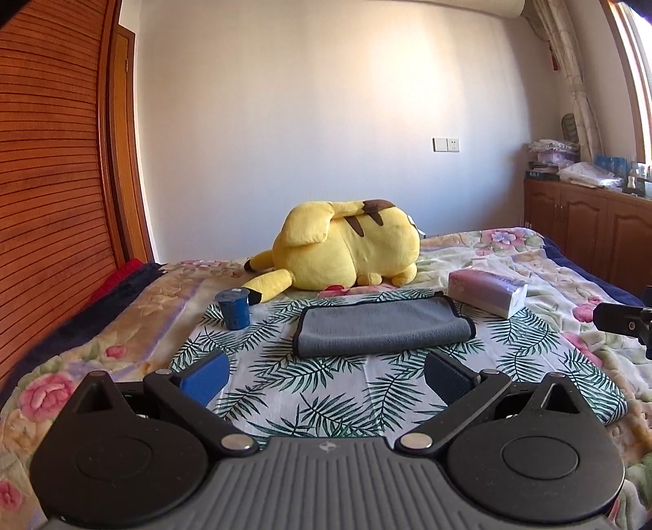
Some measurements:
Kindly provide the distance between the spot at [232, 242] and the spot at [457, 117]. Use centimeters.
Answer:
Approximately 155.5 centimeters
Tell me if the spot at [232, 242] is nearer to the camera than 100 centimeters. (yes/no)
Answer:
No
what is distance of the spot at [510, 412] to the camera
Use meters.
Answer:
Approximately 0.082 meters
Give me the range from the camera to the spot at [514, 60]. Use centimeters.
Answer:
Approximately 131.3 centimeters
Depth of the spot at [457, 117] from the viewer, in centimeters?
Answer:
Approximately 149.6 centimeters
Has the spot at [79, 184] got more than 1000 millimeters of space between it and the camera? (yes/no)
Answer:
No
